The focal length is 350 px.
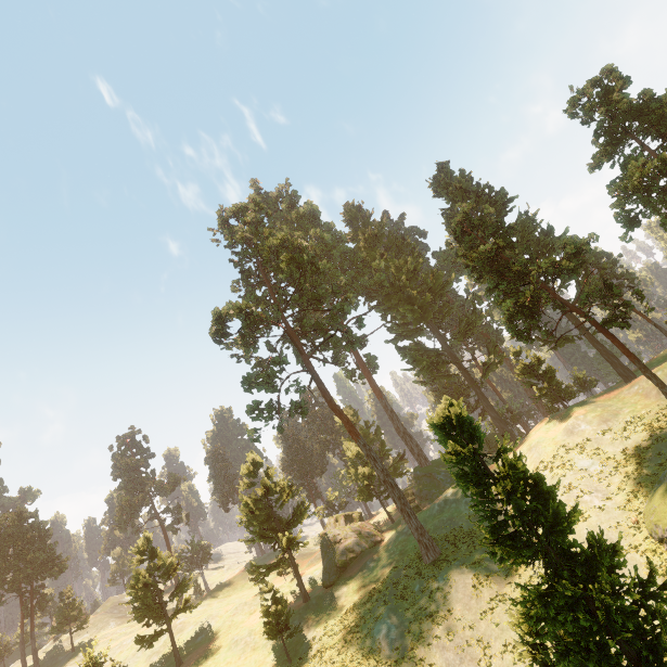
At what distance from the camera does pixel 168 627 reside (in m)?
38.4

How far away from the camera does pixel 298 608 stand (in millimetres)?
35688

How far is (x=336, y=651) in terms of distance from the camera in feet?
89.2

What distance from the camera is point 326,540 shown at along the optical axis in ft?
132

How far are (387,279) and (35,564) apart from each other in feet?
240

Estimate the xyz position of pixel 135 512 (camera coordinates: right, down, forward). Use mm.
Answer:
(-37554, 33802, 65575)

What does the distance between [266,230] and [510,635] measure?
4368 centimetres

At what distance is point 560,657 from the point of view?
10.8 metres

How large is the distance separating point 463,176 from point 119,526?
3346 inches

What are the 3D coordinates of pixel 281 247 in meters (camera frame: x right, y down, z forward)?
(-6.73, -11.07, 44.98)

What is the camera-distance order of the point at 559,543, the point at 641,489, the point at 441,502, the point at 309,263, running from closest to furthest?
the point at 559,543 < the point at 641,489 < the point at 441,502 < the point at 309,263

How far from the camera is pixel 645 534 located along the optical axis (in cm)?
2125

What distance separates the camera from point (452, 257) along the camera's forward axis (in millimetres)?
64779

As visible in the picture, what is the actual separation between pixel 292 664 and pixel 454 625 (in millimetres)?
14870

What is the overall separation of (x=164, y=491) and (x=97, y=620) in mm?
23405

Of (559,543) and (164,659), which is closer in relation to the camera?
(559,543)

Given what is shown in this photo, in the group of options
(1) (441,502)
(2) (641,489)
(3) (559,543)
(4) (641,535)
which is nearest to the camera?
(3) (559,543)

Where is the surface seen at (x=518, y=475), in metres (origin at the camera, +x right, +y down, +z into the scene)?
(6.65, 5.09, 12.32)

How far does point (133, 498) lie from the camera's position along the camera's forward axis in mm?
64301

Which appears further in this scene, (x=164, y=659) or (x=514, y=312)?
(x=164, y=659)

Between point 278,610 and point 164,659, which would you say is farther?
point 164,659

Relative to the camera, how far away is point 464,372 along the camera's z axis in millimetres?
52032

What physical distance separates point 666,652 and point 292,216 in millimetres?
59331
